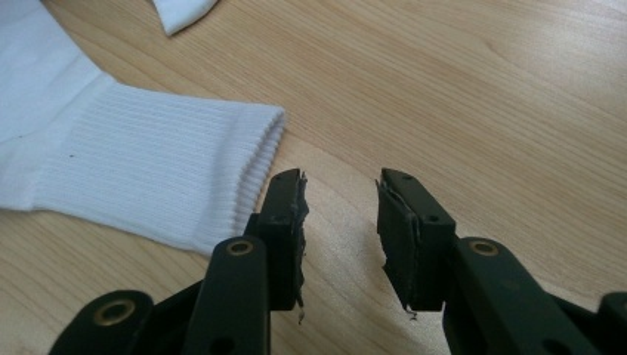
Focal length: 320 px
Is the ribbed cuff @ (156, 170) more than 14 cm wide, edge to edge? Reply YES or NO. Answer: NO
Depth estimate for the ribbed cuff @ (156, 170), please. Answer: about 15.0 cm
